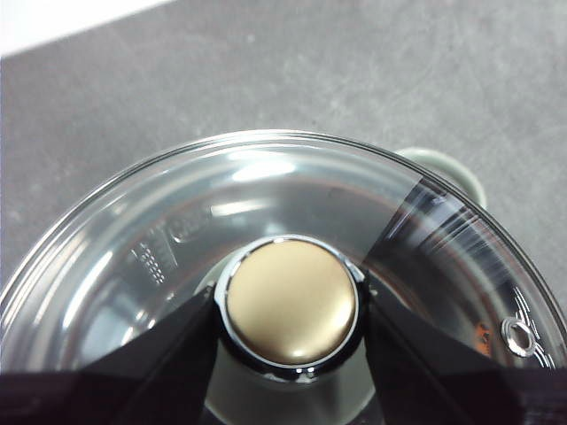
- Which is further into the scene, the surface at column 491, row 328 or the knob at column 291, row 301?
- the surface at column 491, row 328
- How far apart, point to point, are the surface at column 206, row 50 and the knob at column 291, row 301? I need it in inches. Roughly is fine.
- 18 in
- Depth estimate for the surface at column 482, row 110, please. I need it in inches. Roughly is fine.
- 18 in
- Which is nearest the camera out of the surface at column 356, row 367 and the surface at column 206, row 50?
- the surface at column 356, row 367
